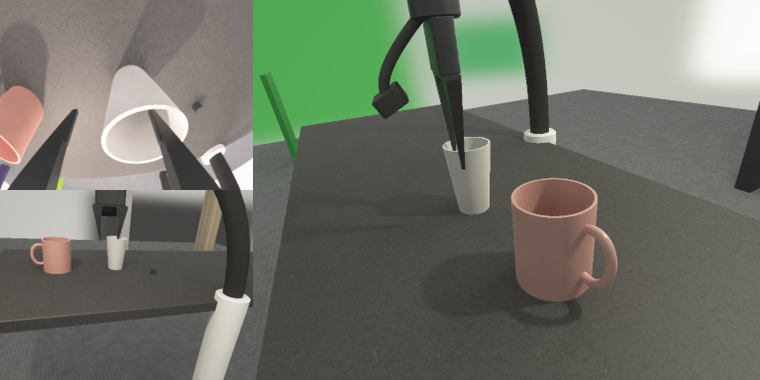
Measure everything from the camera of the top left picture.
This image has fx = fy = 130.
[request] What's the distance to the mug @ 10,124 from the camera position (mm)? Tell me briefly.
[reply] 129 mm or so.
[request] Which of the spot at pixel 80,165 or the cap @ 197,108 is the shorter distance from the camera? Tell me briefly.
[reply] The cap @ 197,108 sits closer.
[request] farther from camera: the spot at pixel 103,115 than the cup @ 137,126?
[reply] Yes
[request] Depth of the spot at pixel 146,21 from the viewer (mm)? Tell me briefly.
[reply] It's roughly 160 mm from the lens.
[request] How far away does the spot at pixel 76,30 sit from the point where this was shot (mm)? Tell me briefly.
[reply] Looks like 156 mm.
